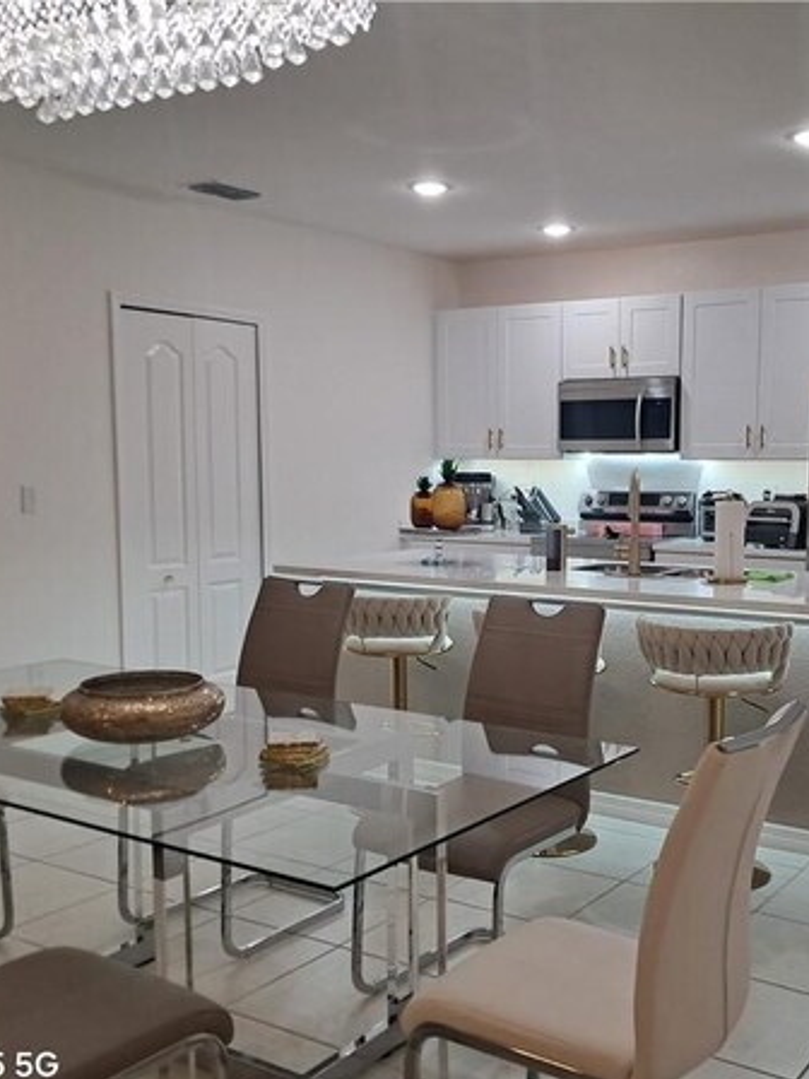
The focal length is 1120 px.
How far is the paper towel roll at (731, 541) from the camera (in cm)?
405.9
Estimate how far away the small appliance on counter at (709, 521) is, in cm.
648.0
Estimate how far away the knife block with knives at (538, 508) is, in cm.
692.8
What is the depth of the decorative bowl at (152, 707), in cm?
252.3
